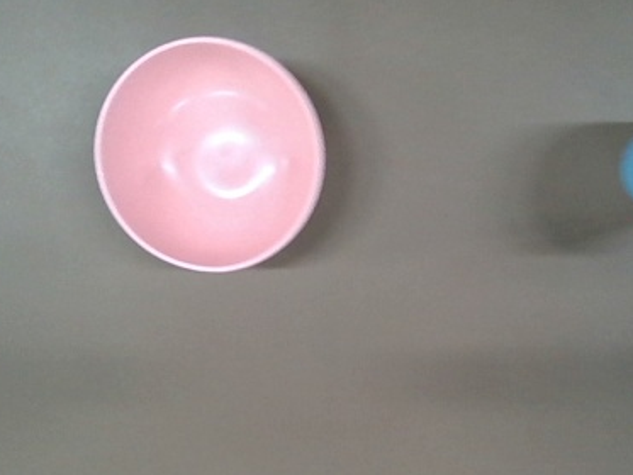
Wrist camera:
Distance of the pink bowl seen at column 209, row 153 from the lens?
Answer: Along the camera's viewing axis, the pink bowl seen at column 209, row 153 is 0.432 m out.
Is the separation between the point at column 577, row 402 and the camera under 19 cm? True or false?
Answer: false
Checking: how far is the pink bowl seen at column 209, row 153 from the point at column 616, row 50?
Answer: distance from the pink bowl seen at column 209, row 153 to the point at column 616, row 50 is roughly 0.265 m
